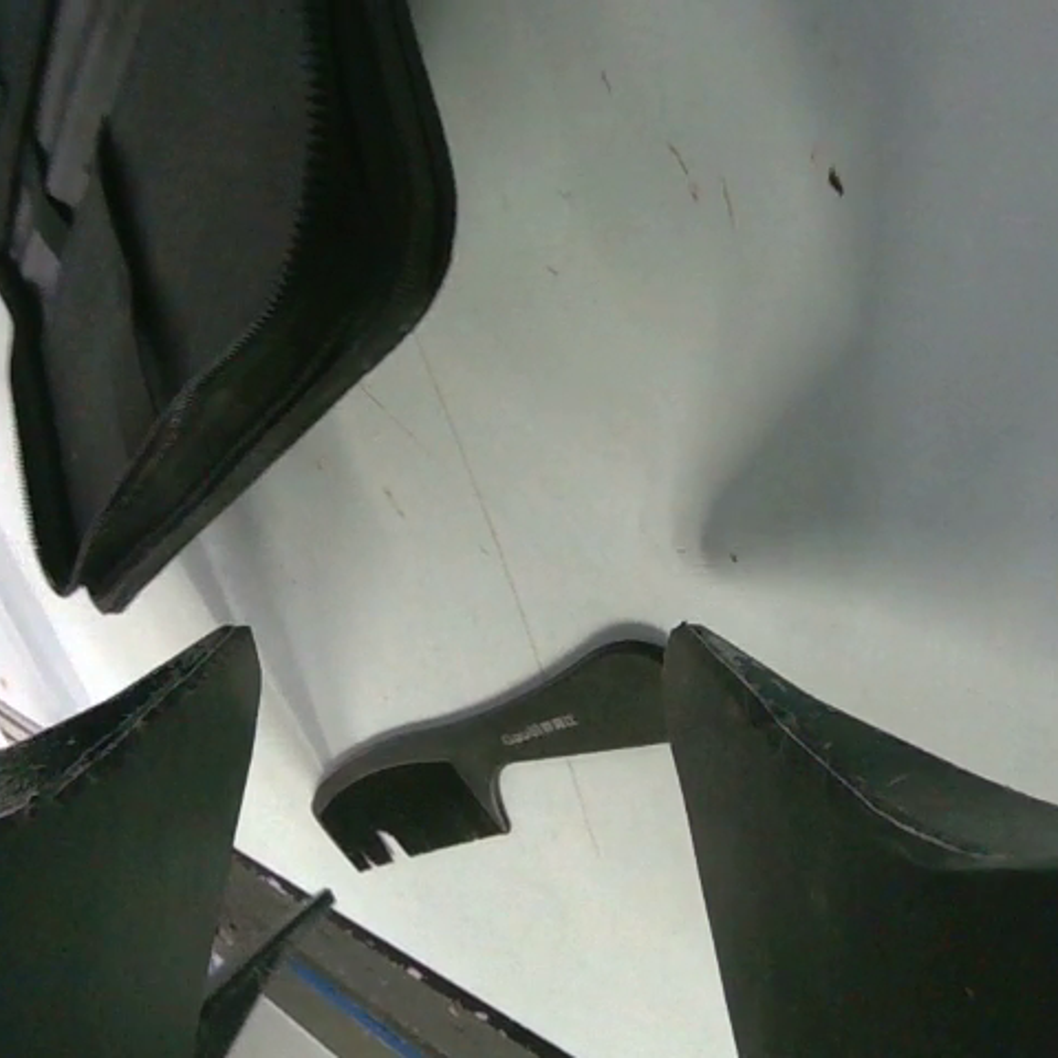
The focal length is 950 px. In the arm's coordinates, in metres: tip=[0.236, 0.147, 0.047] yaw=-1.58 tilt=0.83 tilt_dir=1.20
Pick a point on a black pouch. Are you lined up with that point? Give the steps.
Black pouch: at (173, 159)
Where the gripper would land, going straight down: (602, 549)
Offset right in the picture: about -0.084 m
Offset up in the picture: about 0.056 m
Picture right, in the arm's axes = (cos(yaw), sin(yaw)) = (cos(-1.58), sin(-1.58)) = (-0.009, -1.000)
Picture up, in the arm's axes = (-sin(yaw), cos(yaw)) = (1.000, -0.009)
Move = offset right * picture right + offset up * picture up = -0.084 * (-0.009, -1.000) + 0.056 * (1.000, -0.009) = (0.057, 0.083) m
Target = tip + move = (0.236, 0.147) + (0.057, 0.083) = (0.293, 0.230) m
Distance to move = sqrt(0.057^2 + 0.083^2) = 0.101 m
Lined up (within 0.02 m)? 0.101 >= 0.02, so no
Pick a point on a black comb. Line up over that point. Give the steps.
Black comb: at (413, 792)
Where the gripper would land, going straight down: (602, 549)
Offset right in the picture: about -0.056 m
Offset up in the picture: about -0.116 m
Picture right, in the arm's axes = (cos(yaw), sin(yaw)) = (cos(-1.58), sin(-1.58)) = (-0.009, -1.000)
Picture up, in the arm's axes = (-sin(yaw), cos(yaw)) = (1.000, -0.009)
Move = offset right * picture right + offset up * picture up = -0.056 * (-0.009, -1.000) + (-0.116) * (1.000, -0.009) = (-0.115, 0.057) m
Target = tip + move = (0.236, 0.147) + (-0.115, 0.057) = (0.121, 0.204) m
Distance to move = sqrt((-0.115)^2 + 0.057^2) = 0.128 m
Lined up already (within 0.02 m)? 0.128 >= 0.02, so no
